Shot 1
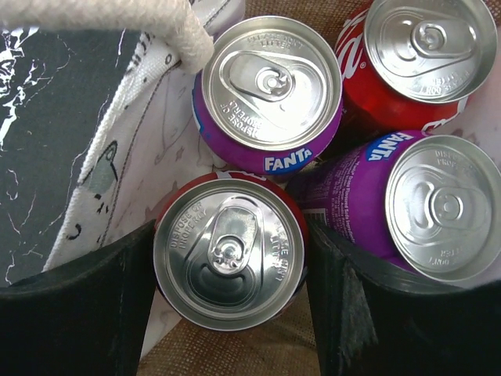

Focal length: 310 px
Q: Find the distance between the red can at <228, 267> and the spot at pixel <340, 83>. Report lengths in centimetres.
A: Approximately 8.0 centimetres.
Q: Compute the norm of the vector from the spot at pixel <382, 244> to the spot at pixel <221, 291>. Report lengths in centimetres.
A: Approximately 6.0 centimetres.
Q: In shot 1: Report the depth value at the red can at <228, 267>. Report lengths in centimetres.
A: Approximately 10.5 centimetres.
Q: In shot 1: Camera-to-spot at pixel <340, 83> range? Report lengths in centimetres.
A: Approximately 11.7 centimetres.
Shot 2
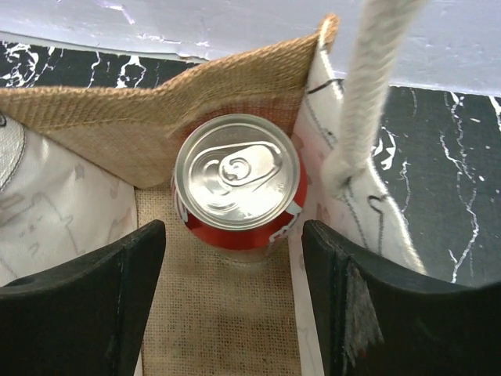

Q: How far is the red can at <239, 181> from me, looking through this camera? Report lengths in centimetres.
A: Approximately 12.9 centimetres.
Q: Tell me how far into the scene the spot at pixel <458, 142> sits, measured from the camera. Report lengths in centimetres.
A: Approximately 26.0 centimetres.
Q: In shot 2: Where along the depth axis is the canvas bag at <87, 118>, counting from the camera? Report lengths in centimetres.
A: Approximately 12.2 centimetres.
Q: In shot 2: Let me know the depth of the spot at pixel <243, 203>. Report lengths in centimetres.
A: Approximately 12.8 centimetres.
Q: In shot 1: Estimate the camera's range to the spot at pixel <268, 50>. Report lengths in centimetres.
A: Approximately 11.9 centimetres.
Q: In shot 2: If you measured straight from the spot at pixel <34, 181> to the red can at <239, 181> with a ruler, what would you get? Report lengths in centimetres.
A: Approximately 8.5 centimetres.
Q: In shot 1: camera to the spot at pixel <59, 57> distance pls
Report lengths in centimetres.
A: Approximately 23.3 centimetres.
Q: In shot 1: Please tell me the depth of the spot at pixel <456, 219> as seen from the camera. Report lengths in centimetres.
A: Approximately 11.3 centimetres.
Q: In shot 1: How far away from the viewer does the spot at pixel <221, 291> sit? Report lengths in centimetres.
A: Approximately 10.6 centimetres.
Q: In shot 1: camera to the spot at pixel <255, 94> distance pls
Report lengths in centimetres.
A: Approximately 11.6 centimetres.
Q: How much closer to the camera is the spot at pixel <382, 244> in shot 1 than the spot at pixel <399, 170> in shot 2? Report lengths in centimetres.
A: 14.3 centimetres.
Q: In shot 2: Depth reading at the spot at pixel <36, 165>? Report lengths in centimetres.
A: Approximately 12.5 centimetres.
